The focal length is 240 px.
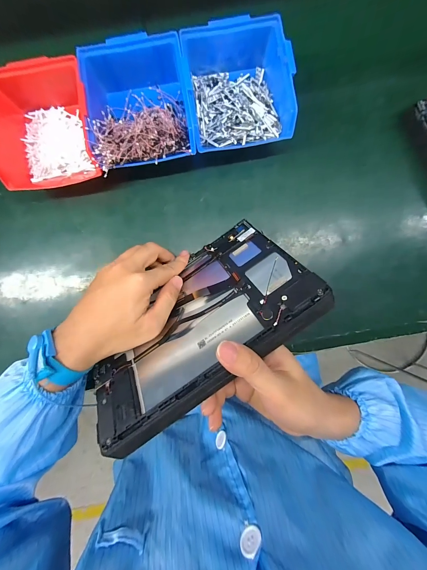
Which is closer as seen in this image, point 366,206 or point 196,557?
point 196,557

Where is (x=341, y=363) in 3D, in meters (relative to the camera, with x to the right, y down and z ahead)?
(0.556, 0.330, 1.074)

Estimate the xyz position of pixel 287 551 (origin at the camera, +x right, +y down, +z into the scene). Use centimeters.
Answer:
(6.0, 21.6, 21.1)

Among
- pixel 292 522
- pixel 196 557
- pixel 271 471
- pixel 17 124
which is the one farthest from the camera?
pixel 17 124

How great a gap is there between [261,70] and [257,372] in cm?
39.3

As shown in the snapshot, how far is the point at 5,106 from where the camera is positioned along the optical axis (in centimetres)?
28.8

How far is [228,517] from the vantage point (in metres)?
0.23

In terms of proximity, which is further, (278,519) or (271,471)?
(271,471)

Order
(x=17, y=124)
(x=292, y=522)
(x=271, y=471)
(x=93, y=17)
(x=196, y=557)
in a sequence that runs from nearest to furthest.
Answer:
(x=196, y=557) → (x=292, y=522) → (x=271, y=471) → (x=17, y=124) → (x=93, y=17)

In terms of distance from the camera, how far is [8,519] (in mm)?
240

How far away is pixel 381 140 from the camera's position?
33.3 centimetres

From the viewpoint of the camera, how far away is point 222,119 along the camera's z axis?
0.30m

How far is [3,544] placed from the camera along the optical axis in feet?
0.74

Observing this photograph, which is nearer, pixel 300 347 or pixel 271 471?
pixel 271 471

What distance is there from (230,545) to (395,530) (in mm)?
141

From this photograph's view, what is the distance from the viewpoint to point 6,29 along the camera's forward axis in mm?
637

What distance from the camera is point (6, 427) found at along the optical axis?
0.21 metres

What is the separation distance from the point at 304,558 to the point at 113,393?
0.21 meters

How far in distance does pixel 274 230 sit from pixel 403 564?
1.071 feet

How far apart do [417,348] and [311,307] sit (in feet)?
3.87

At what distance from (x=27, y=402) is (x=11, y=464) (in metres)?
0.05

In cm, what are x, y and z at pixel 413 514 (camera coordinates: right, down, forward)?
(18.7, 21.2, 24.1)

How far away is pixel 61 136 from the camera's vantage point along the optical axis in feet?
1.03
